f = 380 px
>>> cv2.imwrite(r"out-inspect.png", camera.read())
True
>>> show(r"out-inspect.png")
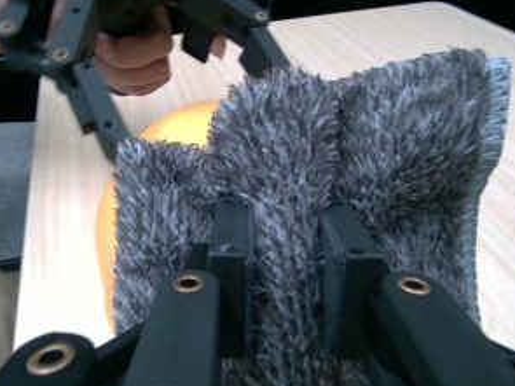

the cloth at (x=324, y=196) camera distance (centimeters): 9.2
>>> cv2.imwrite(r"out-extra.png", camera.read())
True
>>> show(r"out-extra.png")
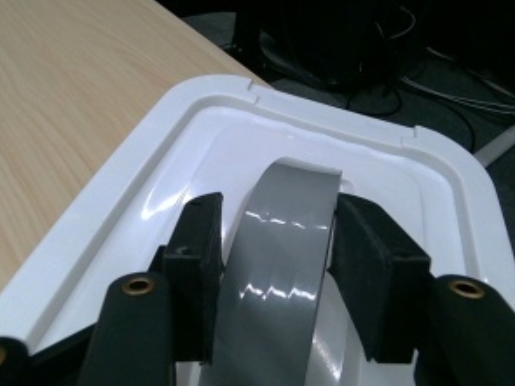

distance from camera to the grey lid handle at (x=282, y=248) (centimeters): 9.3
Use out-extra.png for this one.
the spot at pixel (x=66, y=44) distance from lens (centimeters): 44.4
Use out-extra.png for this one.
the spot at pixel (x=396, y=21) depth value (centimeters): 171.0
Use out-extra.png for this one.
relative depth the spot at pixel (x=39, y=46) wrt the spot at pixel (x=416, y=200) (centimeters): 25.4
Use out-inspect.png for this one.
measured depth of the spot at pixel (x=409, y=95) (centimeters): 9.1
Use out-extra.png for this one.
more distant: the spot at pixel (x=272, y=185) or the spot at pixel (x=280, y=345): spot at pixel (x=272, y=185)
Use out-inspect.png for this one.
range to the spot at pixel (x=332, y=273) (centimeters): 8.0
